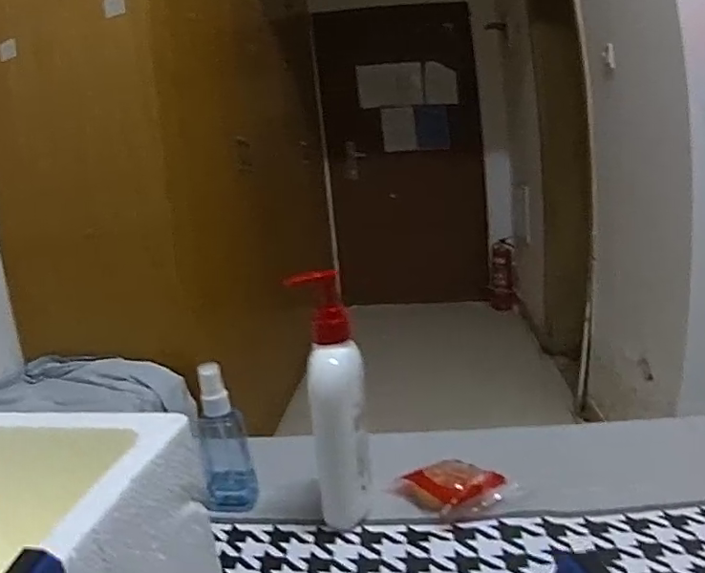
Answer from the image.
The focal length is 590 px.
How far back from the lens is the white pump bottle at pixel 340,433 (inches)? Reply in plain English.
The white pump bottle at pixel 340,433 has a depth from the camera of 16.5 in.
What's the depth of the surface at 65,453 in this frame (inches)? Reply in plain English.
Along the camera's viewing axis, the surface at 65,453 is 11.4 in out.
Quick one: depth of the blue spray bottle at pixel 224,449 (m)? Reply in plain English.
Looking through the camera, the blue spray bottle at pixel 224,449 is about 0.470 m away.
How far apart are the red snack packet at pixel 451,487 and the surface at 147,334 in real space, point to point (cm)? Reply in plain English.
A straight line from the red snack packet at pixel 451,487 to the surface at 147,334 would be 128.3 cm long.
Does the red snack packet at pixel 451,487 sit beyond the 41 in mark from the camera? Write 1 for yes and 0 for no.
0
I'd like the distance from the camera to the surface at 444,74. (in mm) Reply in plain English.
The z-distance from the camera to the surface at 444,74 is 3724 mm.
